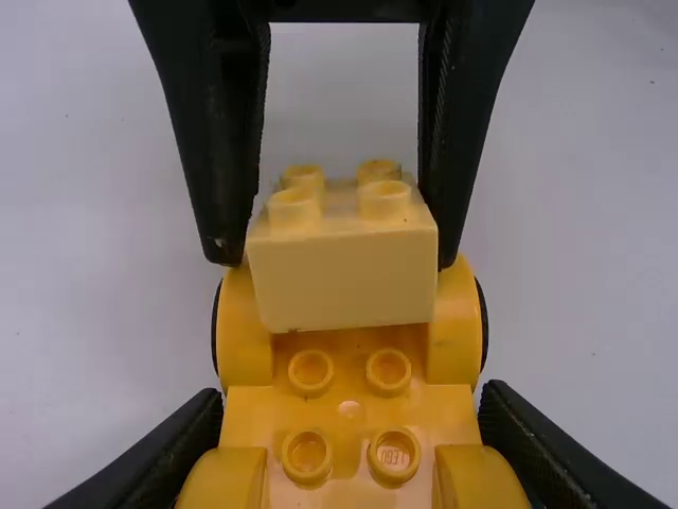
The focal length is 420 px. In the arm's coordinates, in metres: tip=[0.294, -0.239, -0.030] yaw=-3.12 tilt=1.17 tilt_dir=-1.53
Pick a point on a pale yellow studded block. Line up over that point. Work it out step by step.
Pale yellow studded block: at (345, 270)
Spot straight below the gripper: (350, 408)
Error right in the picture ≈ 0.000 m
Error up in the picture ≈ 0.011 m
Picture right, in the arm's axes = (cos(yaw), sin(yaw)) = (cos(-3.12), sin(-3.12)) = (-1.000, -0.022)
Picture up, in the arm's axes = (-sin(yaw), cos(yaw)) = (0.022, -1.000)
Move = error right * picture right + error up * picture up = 0.000 * (-1.000, -0.022) + 0.011 * (0.022, -1.000) = (0.000, -0.011) m
New position = tip + move = (0.294, -0.239) + (0.000, -0.011) = (0.294, -0.250) m
Length of the move = sqrt(0.000^2 + (-0.011)^2) = 0.011 m
Lined up before moving (within 0.02 m)? 0.011 < 0.02, so yes
